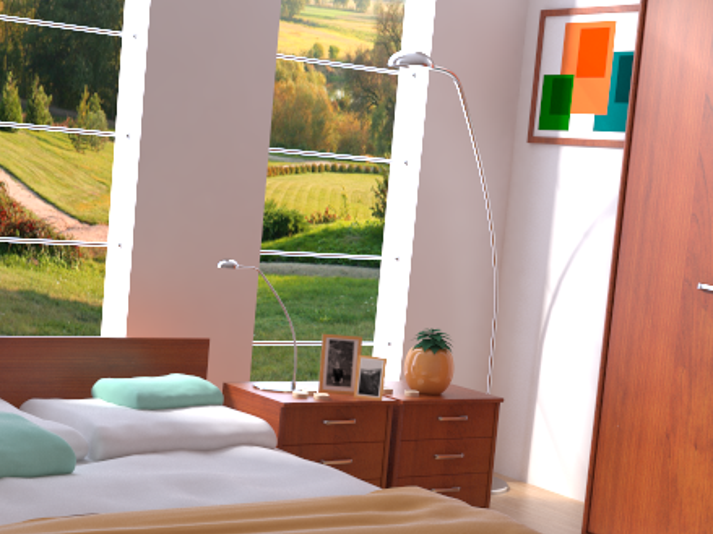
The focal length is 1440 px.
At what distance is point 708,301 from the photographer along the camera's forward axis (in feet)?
14.3

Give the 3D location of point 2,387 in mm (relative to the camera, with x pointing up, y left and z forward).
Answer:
(-370, 1089, 4395)

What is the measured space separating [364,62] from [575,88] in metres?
2.03

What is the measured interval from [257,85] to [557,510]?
6.15 feet

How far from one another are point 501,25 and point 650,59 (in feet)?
3.91

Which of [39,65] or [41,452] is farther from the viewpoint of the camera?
[39,65]

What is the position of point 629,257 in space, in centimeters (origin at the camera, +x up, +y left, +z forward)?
(3, -87, 465)

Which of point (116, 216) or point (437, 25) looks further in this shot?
point (437, 25)

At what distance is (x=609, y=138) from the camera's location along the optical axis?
5368mm

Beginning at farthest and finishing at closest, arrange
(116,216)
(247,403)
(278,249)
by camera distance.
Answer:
(278,249) > (116,216) > (247,403)

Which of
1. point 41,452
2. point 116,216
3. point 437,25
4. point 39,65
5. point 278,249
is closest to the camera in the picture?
point 41,452

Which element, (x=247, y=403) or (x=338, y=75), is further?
(x=338, y=75)

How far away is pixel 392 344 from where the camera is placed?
5650 mm

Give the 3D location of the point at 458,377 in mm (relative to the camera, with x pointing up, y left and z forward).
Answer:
(-444, -410, 5777)

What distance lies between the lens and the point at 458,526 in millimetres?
3381

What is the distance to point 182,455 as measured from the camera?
4068 mm

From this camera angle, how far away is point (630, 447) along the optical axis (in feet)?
15.1

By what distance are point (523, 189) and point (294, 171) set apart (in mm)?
1844

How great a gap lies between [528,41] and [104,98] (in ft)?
7.29

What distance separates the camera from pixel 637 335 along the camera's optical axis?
4.60 m

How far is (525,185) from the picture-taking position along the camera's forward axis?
5745mm

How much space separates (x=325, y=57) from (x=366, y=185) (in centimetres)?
68

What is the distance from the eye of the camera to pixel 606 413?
470 centimetres
